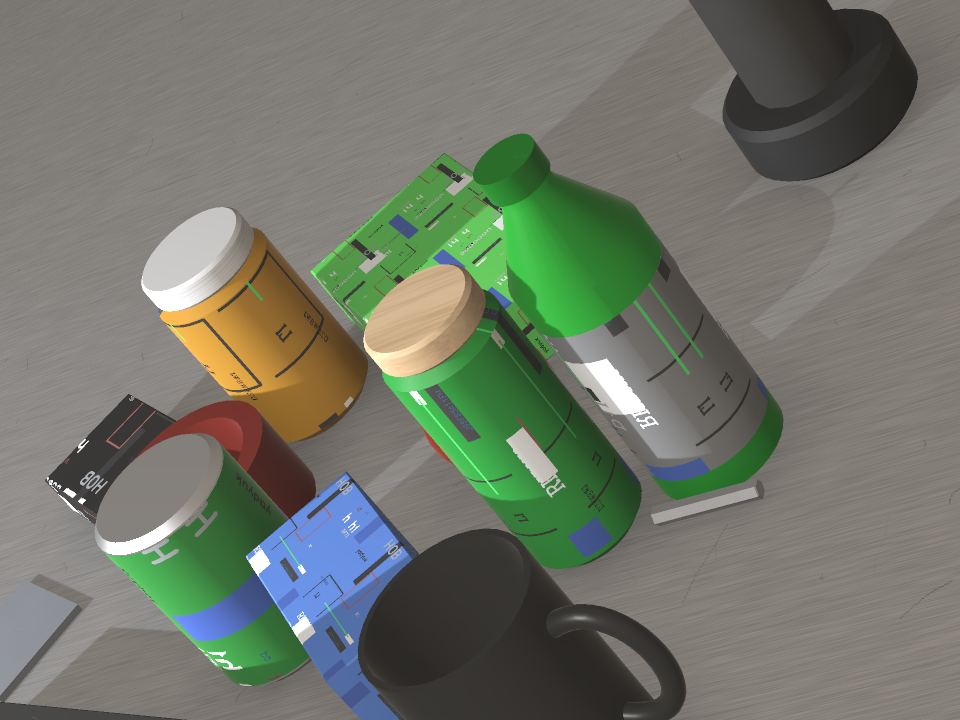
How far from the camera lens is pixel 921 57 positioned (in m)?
1.251

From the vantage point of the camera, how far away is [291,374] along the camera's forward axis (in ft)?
4.246

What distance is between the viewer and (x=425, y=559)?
1007 millimetres

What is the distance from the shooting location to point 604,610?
0.947 meters

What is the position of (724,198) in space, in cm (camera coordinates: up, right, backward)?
(8.2, 12.5, -126.3)

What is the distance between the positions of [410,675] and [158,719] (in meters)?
0.176

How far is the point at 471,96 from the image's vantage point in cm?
149.6

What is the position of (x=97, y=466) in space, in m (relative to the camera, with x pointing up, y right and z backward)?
(-0.059, -0.213, -1.377)

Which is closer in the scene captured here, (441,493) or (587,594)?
(587,594)

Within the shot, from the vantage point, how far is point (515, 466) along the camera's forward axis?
1075 mm

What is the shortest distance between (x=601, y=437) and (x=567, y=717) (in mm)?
175

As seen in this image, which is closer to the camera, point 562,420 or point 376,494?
point 562,420

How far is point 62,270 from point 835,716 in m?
0.827

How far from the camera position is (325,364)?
1303mm

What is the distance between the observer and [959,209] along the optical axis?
3.759ft

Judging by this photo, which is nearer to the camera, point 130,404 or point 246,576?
point 246,576

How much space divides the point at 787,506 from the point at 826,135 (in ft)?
0.734
